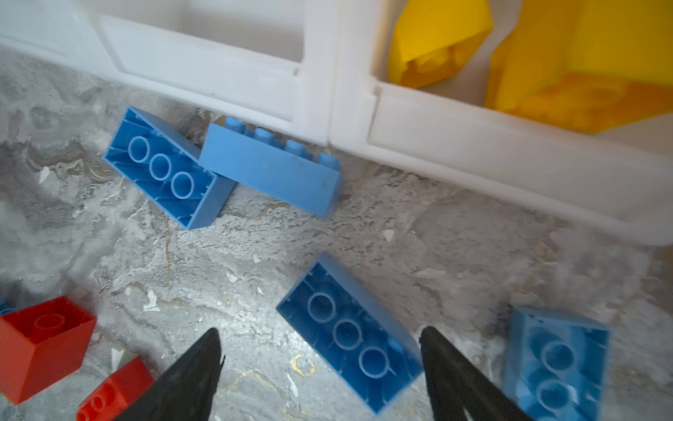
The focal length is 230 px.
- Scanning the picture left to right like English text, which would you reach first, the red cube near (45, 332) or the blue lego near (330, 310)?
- The red cube.
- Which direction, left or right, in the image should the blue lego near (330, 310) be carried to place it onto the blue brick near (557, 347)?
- Right.
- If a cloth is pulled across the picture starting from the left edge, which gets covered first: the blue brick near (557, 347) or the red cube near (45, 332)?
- The red cube.
